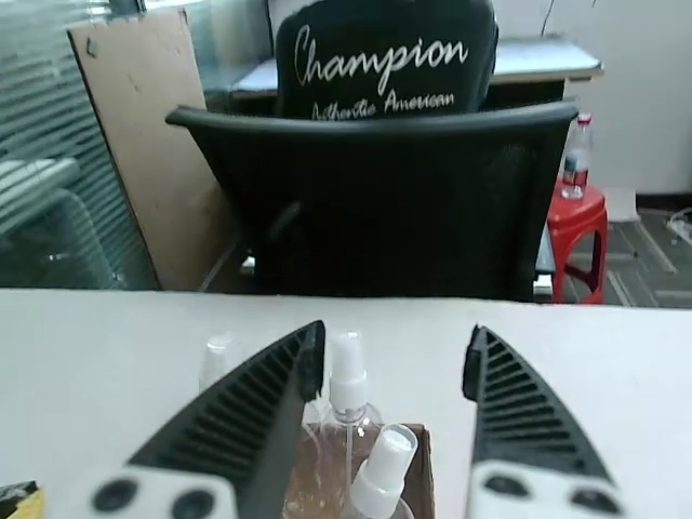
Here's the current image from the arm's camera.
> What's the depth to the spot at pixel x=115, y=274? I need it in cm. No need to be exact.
around 121 centimeters
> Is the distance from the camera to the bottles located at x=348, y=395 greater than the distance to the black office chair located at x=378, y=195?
no
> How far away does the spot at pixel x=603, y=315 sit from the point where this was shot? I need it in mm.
around 494 millimeters
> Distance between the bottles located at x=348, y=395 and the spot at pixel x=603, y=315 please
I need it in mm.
around 338 millimeters
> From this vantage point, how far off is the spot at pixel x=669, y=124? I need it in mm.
around 2037 millimeters
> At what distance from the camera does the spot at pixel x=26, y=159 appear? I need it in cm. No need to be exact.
around 99 centimeters
